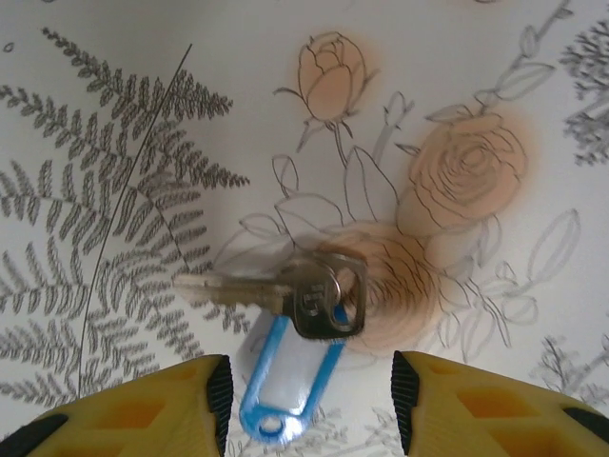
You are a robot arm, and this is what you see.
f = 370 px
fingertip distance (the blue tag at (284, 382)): 2.8 cm
